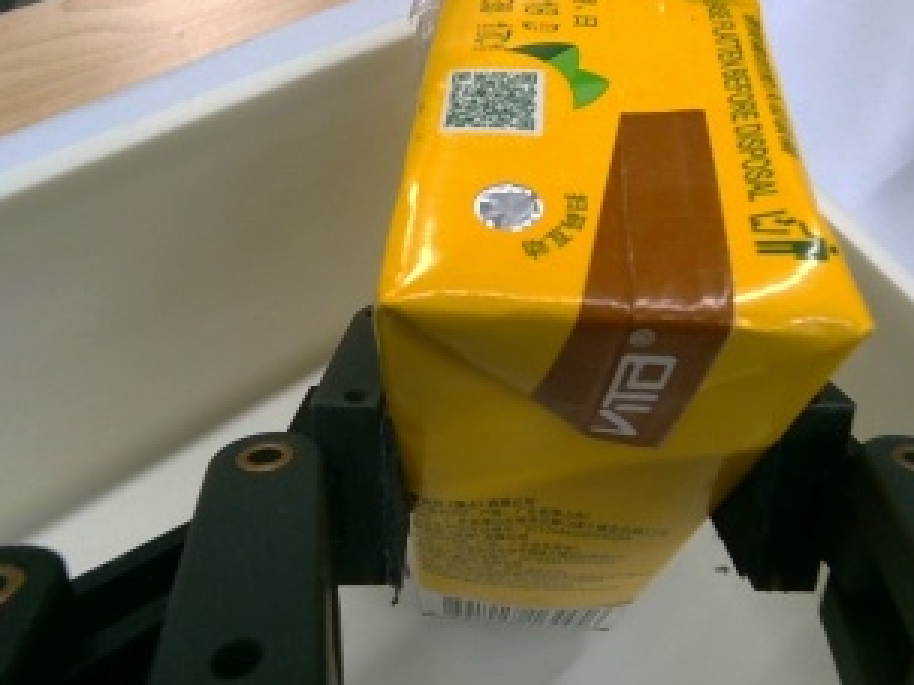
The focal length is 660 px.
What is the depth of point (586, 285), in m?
0.06
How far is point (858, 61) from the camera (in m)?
0.25
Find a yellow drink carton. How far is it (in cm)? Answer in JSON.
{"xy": [598, 327], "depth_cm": 5.9}
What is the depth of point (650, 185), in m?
0.07
